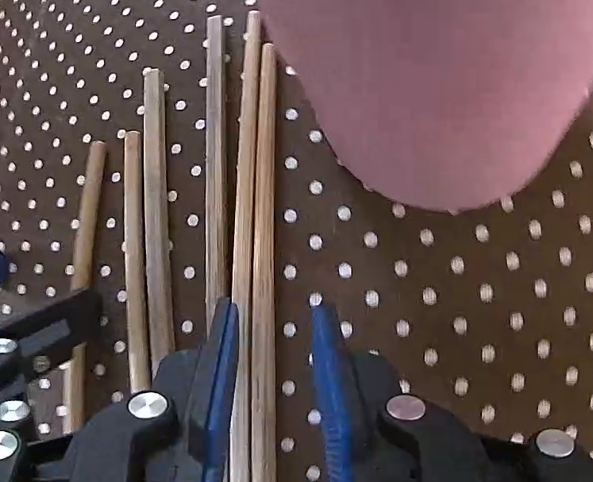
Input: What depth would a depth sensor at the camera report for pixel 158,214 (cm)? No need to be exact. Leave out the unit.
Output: 15
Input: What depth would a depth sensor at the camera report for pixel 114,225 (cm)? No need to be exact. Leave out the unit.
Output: 16
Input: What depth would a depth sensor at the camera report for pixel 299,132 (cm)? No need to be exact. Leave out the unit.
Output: 15
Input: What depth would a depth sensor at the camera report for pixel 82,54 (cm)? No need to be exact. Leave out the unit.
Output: 18
